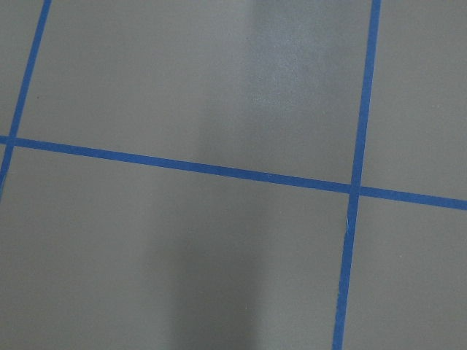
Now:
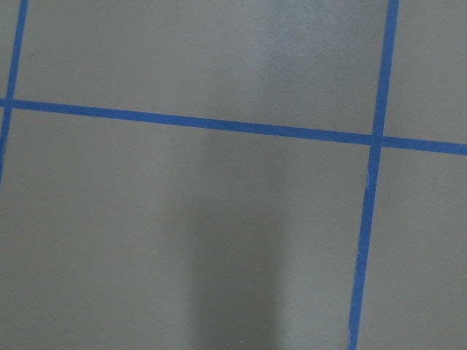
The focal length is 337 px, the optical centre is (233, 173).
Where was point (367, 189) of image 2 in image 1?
[346, 234]
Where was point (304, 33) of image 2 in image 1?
[291, 91]
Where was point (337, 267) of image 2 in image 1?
[319, 307]
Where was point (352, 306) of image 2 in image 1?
[333, 345]
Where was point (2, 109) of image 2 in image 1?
[4, 146]
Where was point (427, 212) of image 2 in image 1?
[400, 256]
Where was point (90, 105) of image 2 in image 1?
[91, 146]
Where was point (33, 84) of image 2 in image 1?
[37, 124]
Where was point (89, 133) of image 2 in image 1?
[88, 172]
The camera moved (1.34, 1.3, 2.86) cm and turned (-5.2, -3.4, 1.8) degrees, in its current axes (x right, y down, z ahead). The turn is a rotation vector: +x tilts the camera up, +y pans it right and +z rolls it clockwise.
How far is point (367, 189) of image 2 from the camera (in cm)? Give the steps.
Same point in image 1: (346, 234)
Lens distortion: small
Corrected for the turn = (346, 234) rotated by (5.2, 3.4, -1.8) degrees = (369, 200)
Parallax in y = 200 − 189 = 11 px
Pixels from centre = 200 − 173 = 27 px
Depth = (focal length × move down − pixels from centre × move ahead) / parallax = (337 × 1.3 − 27 × 2.86) / 11 = (438.1 − 77.22) / 11 = 360.88 / 11 = 32.8 cm
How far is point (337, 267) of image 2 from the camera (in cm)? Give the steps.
Same point in image 1: (319, 307)
Lens distortion: small
Corrected for the turn = (319, 307) rotated by (5.2, 3.4, -1.8) degrees = (341, 272)
Parallax in y = 272 − 267 = 5 px, too small to triangulate
Estimated depth ≈ 33.3 cm
